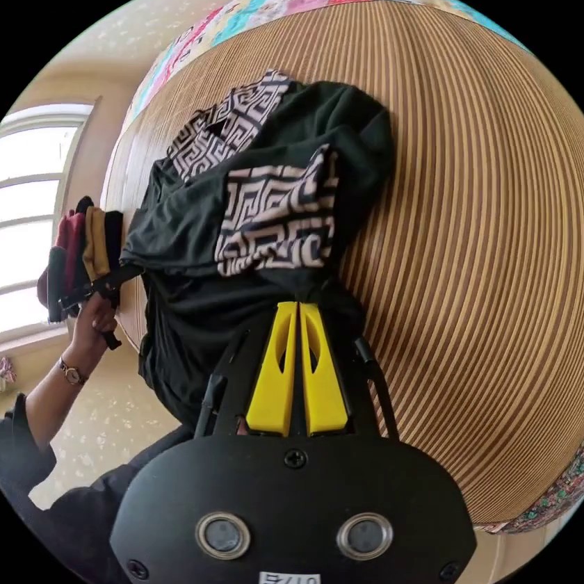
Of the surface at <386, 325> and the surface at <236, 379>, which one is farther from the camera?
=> The surface at <386, 325>.
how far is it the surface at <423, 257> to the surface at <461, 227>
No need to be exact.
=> 4 centimeters.
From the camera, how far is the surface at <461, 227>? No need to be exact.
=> 11 centimeters.
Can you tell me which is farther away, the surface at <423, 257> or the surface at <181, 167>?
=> The surface at <181, 167>.
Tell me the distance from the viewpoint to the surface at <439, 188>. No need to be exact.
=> 12 centimeters.
